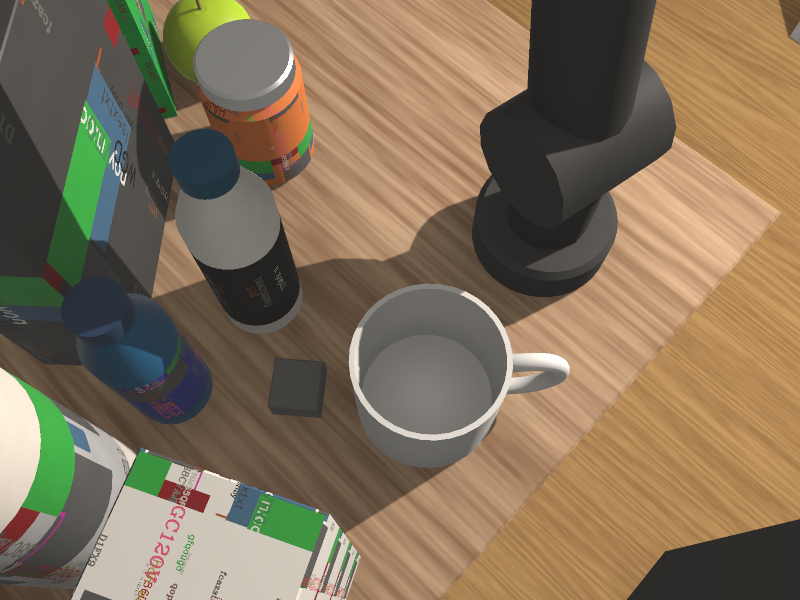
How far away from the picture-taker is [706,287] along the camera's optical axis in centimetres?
50.4

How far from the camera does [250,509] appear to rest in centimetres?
25.0

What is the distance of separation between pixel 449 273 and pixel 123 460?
0.23 metres

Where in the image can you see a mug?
(437, 373)

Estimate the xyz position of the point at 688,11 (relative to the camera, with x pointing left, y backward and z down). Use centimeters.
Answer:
(-64.4, -171.3, -64.4)

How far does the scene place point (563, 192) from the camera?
14.78 inches

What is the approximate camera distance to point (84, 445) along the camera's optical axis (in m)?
0.36

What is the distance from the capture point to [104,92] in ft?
1.36

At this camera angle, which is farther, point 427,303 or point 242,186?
point 427,303

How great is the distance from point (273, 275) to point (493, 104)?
0.23 meters

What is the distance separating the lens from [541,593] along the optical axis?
1255mm

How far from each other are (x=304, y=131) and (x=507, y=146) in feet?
0.53

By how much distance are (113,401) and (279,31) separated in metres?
0.25

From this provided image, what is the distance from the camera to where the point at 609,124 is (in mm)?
367

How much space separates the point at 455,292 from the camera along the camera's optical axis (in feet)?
1.37

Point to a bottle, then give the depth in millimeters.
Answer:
[137,350], 374 millimeters

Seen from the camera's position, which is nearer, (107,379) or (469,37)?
(107,379)

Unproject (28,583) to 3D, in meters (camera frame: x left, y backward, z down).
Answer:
(0.180, -0.372, 0.137)
